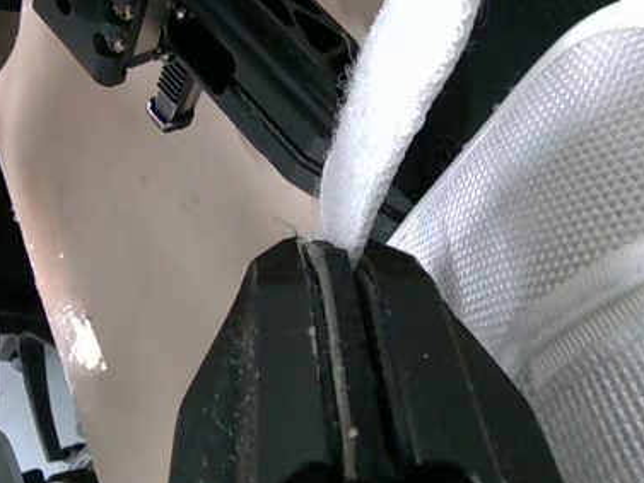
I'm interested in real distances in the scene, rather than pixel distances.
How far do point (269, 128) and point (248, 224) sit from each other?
0.07 meters

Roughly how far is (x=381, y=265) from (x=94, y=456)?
200 millimetres

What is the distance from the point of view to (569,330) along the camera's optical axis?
3.53 inches

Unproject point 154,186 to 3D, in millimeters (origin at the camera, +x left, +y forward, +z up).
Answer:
(59, 235, 19)

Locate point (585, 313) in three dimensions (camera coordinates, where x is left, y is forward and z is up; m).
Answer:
(-0.033, 0.087, -0.009)

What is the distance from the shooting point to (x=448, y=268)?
0.365 feet

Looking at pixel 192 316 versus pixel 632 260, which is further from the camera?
pixel 192 316

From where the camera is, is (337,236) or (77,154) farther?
(77,154)

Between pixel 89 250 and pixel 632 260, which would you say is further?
pixel 89 250

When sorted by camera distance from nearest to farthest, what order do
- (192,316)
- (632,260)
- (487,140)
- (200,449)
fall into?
1. (200,449)
2. (632,260)
3. (487,140)
4. (192,316)

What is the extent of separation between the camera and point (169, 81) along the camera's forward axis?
0.613ft

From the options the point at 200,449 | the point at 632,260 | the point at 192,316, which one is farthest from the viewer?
the point at 192,316

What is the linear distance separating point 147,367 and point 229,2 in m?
0.14

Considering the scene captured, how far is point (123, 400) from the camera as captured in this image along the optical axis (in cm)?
23.5

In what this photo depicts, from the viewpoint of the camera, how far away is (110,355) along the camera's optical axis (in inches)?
9.52

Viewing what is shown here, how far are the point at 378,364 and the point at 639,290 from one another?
1.45 inches

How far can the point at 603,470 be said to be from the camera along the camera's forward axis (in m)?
0.08

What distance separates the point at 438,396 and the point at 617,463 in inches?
1.16

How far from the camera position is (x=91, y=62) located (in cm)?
14.4

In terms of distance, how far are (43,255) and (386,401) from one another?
0.25 meters

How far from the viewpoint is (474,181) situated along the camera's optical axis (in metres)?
0.12

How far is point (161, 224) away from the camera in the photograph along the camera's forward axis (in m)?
0.23

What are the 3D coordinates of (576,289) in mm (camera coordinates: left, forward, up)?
(-33, 90, -6)
